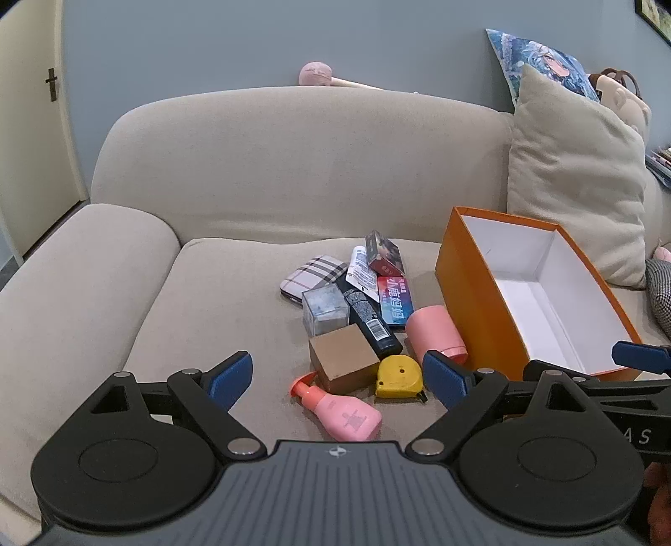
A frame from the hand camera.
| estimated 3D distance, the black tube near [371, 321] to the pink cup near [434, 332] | 7.3 cm. |
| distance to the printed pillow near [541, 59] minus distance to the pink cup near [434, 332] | 16.5 cm. |
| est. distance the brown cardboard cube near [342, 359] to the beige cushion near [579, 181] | 55.9 cm. |
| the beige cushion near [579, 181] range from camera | 44.6 cm. |
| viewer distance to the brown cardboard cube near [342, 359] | 29.8 cm. |
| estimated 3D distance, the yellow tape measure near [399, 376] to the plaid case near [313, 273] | 18.9 cm. |
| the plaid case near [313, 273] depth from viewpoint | 43.0 cm. |
